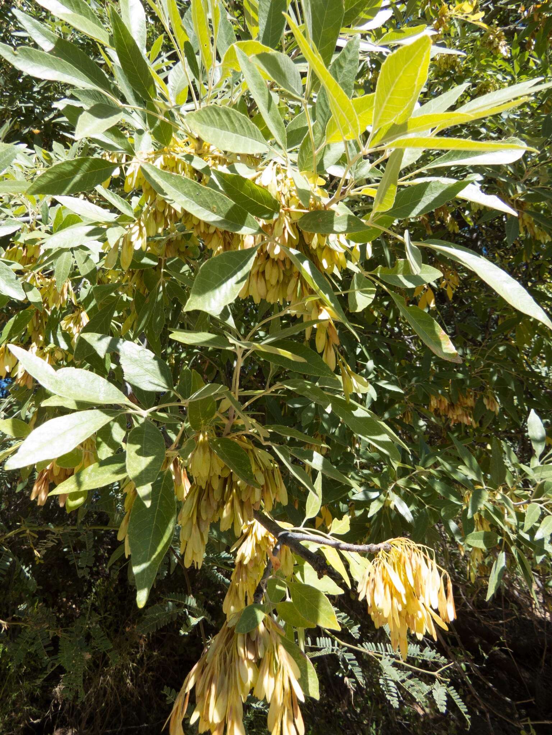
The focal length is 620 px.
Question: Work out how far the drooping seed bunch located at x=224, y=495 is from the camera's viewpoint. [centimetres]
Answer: roughly 54.0 centimeters

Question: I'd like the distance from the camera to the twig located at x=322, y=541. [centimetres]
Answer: roughly 56.7 centimeters

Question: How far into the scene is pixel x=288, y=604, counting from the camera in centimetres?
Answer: roughly 54.3 centimeters

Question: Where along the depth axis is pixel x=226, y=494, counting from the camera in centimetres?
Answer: roughly 53.8 centimeters

